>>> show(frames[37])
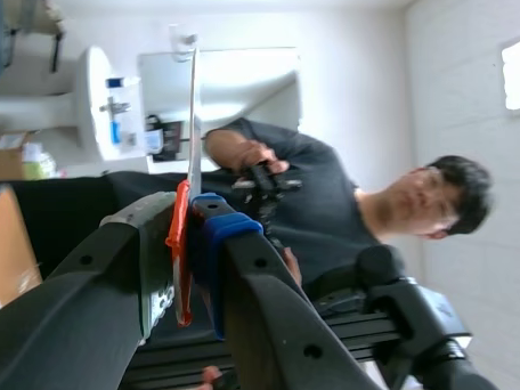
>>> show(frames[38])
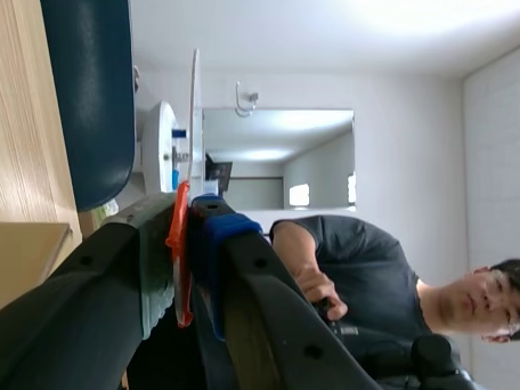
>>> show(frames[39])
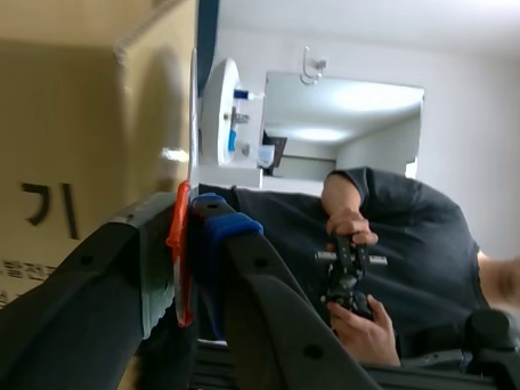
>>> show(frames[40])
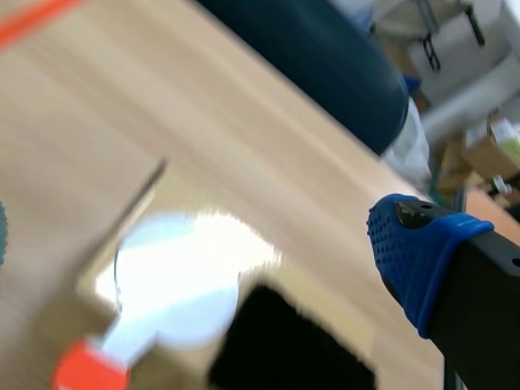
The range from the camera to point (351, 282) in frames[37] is 3.1 feet.
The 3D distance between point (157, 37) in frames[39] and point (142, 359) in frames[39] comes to 0.4 feet.
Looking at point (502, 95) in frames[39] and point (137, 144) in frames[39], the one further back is point (502, 95) in frames[39].
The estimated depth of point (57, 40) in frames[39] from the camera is 0.3 feet.
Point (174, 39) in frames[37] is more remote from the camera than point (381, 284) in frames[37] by 5.6 feet.
